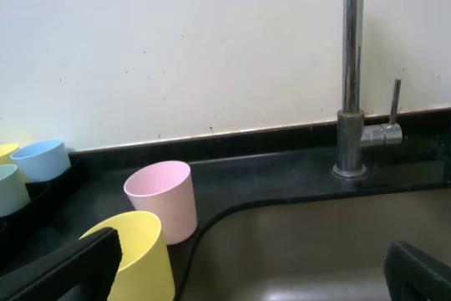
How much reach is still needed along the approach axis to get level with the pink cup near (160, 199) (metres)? Around 0.17 m forward.
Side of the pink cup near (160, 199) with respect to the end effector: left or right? Hmm, left.
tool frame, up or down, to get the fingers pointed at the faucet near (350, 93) Go down.
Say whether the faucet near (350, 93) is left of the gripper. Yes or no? no
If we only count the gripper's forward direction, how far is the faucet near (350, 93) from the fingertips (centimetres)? It's 30 cm.
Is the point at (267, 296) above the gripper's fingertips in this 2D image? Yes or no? No.
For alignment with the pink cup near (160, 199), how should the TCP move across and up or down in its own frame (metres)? Shift 0.10 m left and 0.11 m down.
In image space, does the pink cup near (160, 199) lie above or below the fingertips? In the frame, the pink cup near (160, 199) is above the fingertips.
